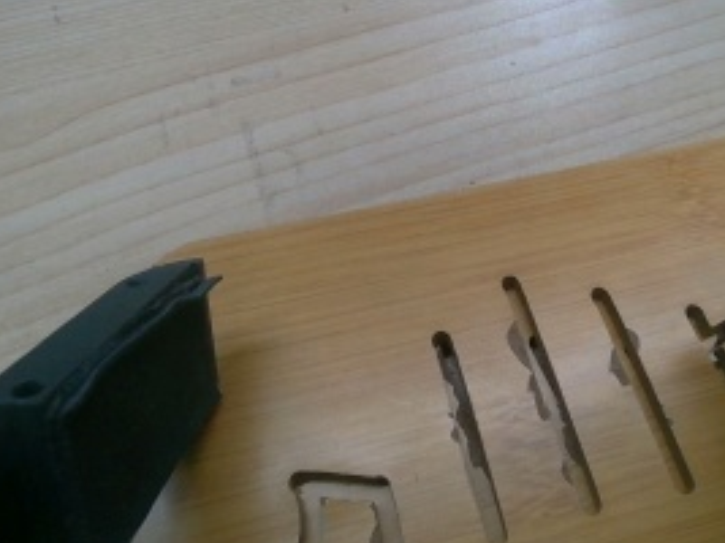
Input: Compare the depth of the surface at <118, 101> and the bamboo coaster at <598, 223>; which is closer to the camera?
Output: bamboo coaster at <598, 223>
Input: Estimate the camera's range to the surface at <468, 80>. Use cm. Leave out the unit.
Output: 14.4
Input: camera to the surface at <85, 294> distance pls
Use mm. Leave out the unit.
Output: 124
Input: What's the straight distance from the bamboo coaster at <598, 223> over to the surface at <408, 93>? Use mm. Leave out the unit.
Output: 59
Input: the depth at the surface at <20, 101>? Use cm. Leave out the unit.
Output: 15.2
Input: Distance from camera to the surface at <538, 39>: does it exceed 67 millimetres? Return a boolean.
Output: true
